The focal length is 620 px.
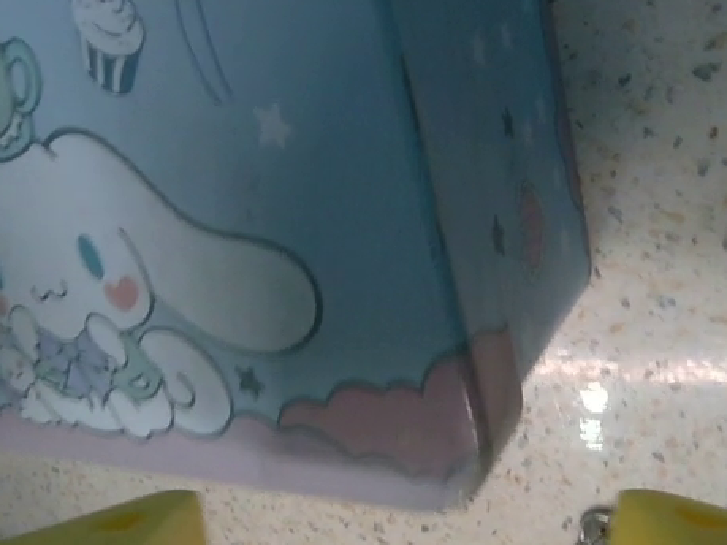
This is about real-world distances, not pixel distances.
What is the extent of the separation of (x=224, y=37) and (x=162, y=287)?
4.2 cm

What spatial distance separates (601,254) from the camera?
13.8 cm

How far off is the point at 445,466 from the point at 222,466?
4.6 cm

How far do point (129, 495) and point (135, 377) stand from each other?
8.05 inches

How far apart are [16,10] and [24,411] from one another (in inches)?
3.47

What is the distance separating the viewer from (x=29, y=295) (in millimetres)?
124

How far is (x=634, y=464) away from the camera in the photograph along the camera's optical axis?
150 mm

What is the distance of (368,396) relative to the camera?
0.09 m

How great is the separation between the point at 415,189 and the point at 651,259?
0.08 metres

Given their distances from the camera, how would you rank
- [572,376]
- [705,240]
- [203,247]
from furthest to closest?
[572,376], [705,240], [203,247]

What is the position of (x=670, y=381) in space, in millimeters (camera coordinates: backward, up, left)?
(-139, -25, -71)

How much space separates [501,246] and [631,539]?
4.4 cm

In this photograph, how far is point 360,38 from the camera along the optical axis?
7.0 centimetres

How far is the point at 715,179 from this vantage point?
0.12m

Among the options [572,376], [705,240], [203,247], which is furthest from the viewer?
[572,376]

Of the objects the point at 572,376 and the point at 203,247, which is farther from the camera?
the point at 572,376

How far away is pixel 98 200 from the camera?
0.10m

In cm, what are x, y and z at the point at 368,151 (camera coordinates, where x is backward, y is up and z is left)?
(-7.4, 1.4, -0.1)

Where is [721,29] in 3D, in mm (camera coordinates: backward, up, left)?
(-112, 45, -67)

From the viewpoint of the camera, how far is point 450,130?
0.08 meters

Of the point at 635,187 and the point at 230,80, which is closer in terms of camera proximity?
the point at 230,80

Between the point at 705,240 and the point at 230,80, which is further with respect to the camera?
the point at 705,240

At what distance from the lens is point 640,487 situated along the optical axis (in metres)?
0.15
